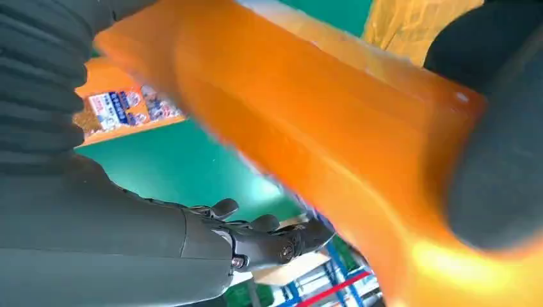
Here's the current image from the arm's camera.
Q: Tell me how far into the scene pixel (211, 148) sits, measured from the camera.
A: approximately 49.6 centimeters
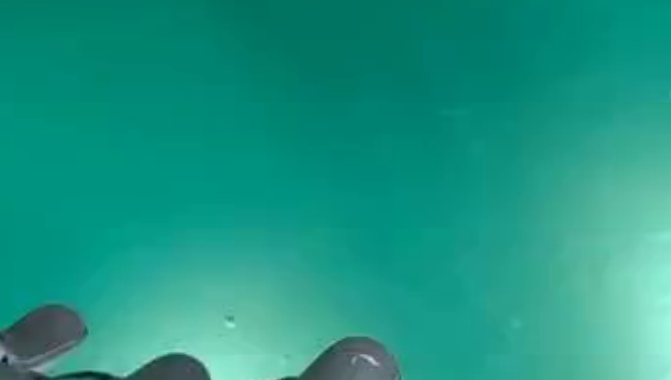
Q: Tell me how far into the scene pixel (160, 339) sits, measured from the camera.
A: approximately 40.8 centimeters
